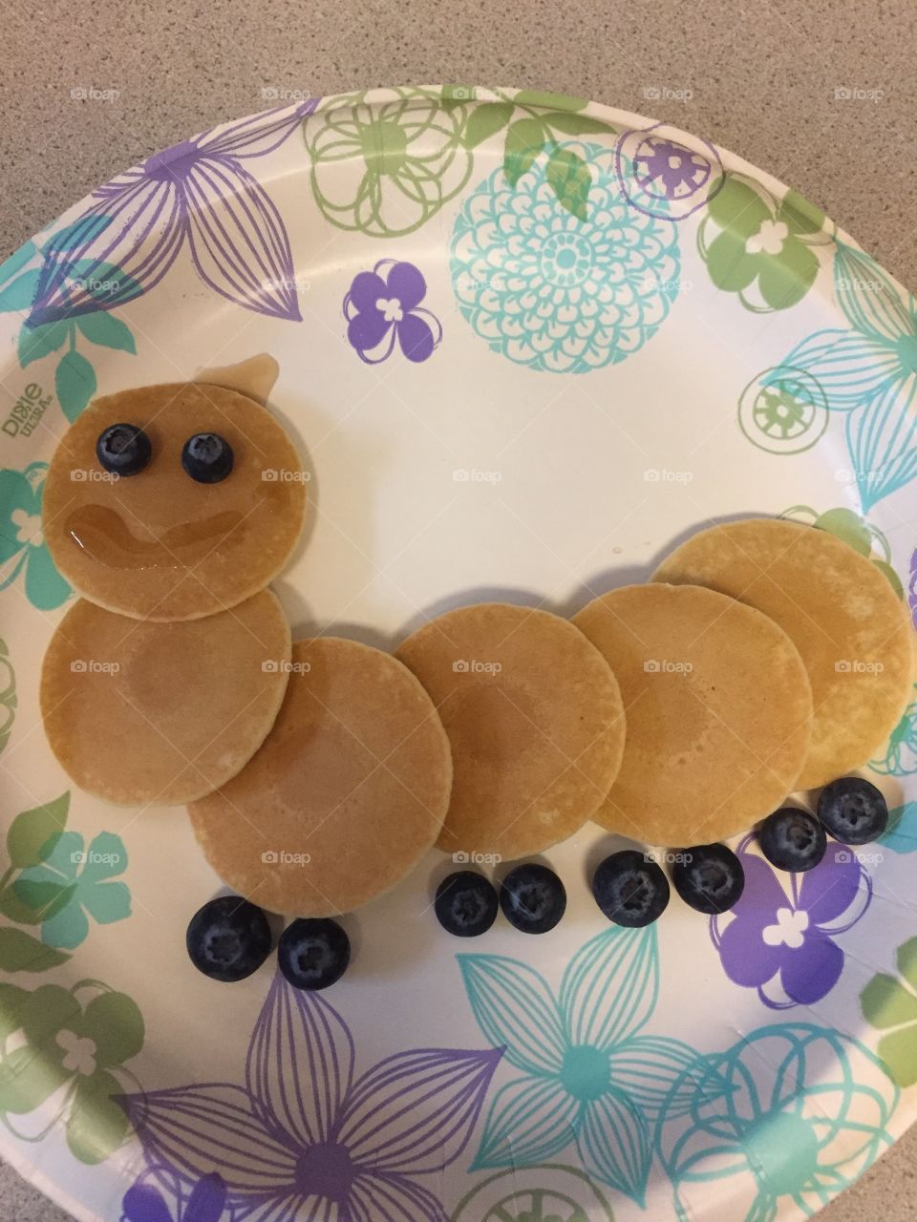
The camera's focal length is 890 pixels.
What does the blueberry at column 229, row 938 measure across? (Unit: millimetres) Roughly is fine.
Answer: 16 mm
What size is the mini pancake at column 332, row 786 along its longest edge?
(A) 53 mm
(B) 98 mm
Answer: (A) 53 mm
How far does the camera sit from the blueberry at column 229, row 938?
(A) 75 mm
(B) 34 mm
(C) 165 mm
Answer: (C) 165 mm
